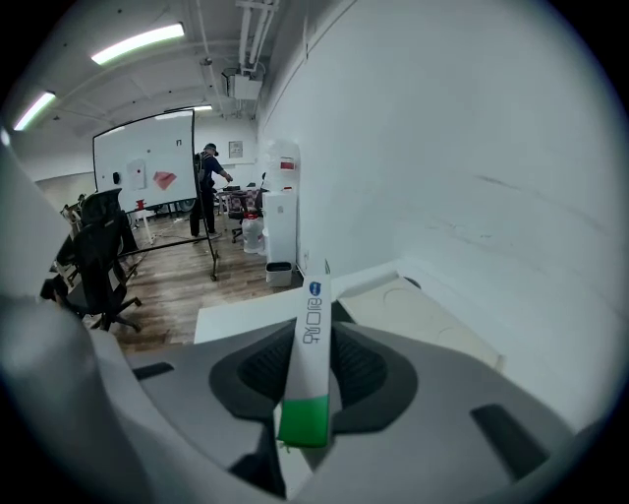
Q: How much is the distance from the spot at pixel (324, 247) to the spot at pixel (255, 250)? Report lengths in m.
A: About 1.278 meters.
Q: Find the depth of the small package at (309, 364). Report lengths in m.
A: About 0.075 meters.
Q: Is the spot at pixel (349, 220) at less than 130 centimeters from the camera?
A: Yes.
